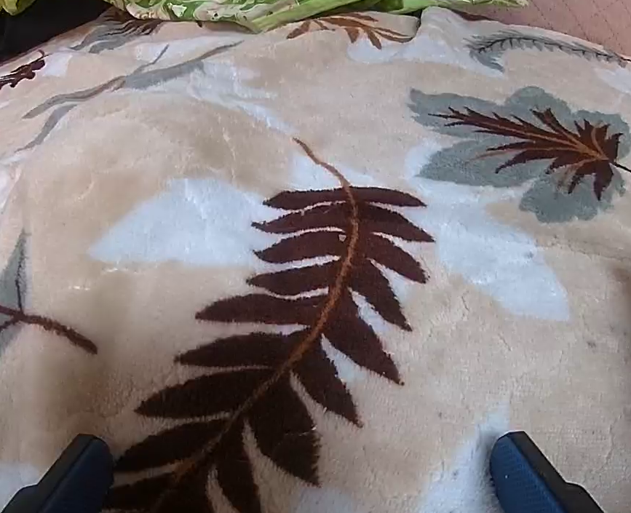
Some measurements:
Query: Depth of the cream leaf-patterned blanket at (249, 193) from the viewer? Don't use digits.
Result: Sixteen centimetres.
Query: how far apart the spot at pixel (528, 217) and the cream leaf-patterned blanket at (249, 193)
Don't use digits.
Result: Eleven centimetres.
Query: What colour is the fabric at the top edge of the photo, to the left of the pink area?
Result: The fabric is mainly green with a pale pattern.
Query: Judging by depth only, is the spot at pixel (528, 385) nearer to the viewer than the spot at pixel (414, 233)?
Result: Yep.
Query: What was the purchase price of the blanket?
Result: The photo cannot show that.
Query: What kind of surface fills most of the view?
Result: Most of the view is filled by a soft, plush blanket decorated with leaves.
